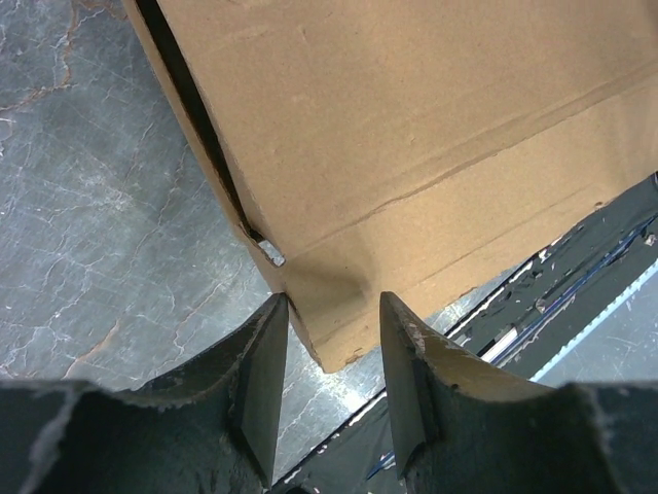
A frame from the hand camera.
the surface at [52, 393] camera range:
3.4 centimeters
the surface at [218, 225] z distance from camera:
23.3 centimeters
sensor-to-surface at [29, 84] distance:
18.1 centimeters
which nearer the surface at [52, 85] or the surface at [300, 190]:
The surface at [300, 190]
